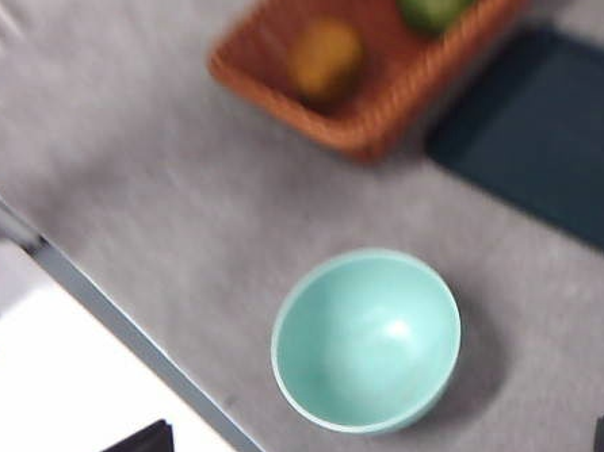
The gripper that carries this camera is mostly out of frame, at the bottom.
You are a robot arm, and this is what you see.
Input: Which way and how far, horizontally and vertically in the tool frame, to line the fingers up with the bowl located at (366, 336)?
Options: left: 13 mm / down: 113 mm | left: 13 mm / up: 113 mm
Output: left: 13 mm / down: 113 mm
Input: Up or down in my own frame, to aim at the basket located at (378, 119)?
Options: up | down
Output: up
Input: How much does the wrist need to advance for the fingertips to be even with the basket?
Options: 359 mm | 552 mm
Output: 359 mm
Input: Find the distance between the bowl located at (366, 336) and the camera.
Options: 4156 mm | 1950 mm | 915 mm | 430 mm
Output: 430 mm
